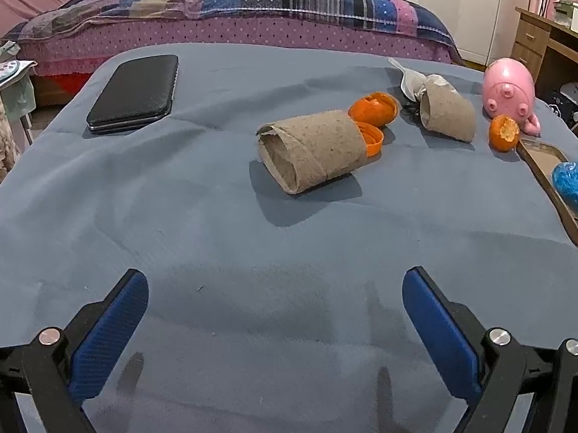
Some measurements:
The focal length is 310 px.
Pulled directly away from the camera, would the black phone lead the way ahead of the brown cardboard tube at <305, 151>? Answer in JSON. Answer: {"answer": "yes"}
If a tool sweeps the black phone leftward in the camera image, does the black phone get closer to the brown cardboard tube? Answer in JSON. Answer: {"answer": "no"}
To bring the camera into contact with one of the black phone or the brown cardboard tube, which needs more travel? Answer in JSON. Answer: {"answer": "the black phone"}
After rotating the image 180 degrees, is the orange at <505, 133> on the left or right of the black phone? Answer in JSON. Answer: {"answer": "left"}
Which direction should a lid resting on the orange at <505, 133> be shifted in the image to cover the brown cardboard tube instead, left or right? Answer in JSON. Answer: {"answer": "left"}
